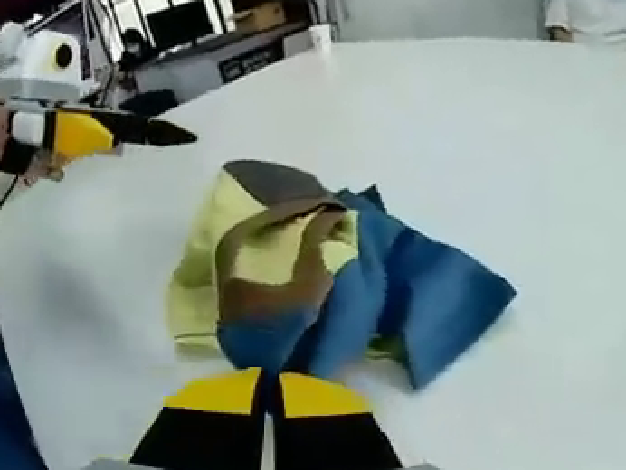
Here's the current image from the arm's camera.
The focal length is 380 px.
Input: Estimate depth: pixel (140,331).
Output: about 26.5 centimeters
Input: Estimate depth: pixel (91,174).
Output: about 62.5 centimeters
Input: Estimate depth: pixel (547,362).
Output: about 18.1 centimeters
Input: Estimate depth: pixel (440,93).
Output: about 57.5 centimeters
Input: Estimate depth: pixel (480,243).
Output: about 27.6 centimeters
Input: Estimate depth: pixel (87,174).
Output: about 63.1 centimeters
